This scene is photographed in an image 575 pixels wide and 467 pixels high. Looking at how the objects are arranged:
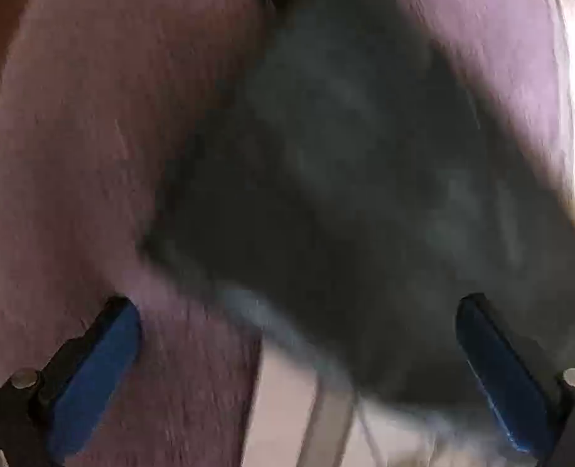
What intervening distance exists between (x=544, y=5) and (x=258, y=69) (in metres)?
0.17

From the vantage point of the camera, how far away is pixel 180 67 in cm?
10.0

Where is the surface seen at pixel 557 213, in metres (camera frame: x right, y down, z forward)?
(0.136, -0.005, 0.161)

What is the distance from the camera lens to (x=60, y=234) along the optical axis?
0.10 meters

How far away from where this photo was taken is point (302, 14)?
0.11m

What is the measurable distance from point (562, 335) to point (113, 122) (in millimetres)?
228

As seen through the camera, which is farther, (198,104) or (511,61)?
(511,61)

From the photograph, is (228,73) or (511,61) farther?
(511,61)

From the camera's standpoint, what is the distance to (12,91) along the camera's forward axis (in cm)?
8.4

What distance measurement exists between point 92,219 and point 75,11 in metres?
0.06

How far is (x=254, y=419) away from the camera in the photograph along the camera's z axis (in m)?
0.12

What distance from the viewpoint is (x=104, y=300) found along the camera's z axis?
0.10m

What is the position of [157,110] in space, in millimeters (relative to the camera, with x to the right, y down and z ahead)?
(-37, -34, 100)

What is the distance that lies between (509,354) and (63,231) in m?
0.12

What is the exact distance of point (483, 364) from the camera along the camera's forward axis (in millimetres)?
93

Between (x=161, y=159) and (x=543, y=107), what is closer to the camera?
(x=161, y=159)

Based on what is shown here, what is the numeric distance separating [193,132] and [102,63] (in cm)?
3.4

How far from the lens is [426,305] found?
13.1cm

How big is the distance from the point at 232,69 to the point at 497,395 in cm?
11.7

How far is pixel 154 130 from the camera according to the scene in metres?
0.10

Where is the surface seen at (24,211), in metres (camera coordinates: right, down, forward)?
(-0.074, -0.004, 0.091)
